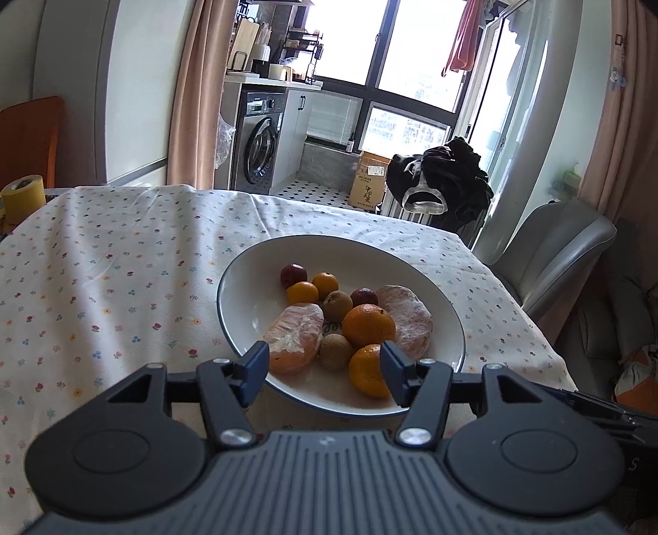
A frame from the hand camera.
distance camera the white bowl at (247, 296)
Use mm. 250
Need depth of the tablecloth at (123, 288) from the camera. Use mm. 245
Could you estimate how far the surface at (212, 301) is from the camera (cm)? 25.9
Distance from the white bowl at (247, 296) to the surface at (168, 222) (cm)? 19.6
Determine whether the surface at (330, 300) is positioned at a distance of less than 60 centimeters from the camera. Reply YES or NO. YES
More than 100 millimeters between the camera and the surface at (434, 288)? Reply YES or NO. YES
